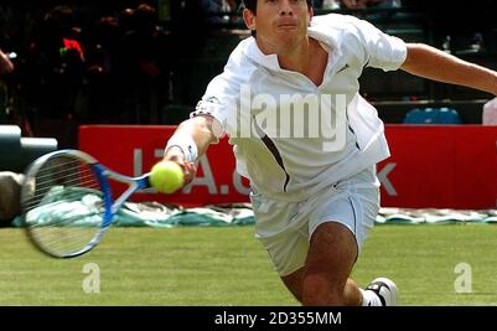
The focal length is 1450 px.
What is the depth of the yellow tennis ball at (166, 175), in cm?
569.9
